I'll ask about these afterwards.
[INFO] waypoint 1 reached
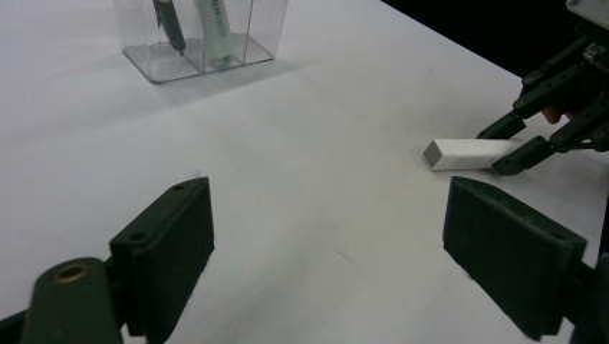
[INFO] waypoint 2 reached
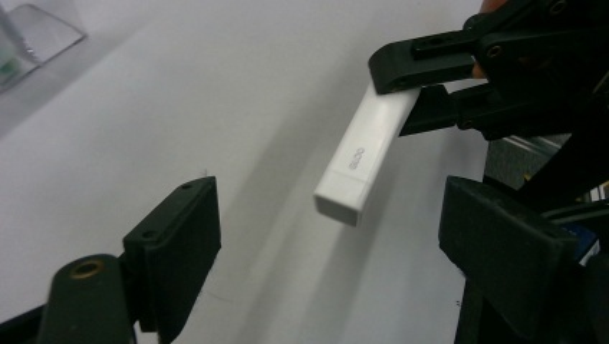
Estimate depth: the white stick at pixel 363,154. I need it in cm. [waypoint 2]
12.3 cm
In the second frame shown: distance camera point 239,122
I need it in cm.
22.0 cm
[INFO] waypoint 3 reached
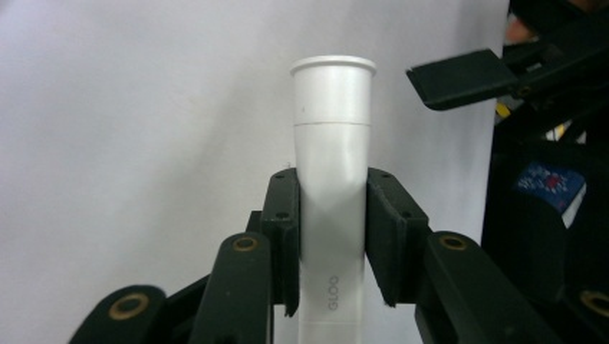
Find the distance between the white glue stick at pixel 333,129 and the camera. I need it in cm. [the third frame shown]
8.0 cm
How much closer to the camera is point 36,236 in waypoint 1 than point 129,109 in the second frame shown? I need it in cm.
6.7 cm
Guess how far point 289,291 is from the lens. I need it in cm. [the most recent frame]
7.5 cm
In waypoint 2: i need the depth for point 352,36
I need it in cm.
29.1 cm
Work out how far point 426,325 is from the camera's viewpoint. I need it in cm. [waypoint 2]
17.4 cm
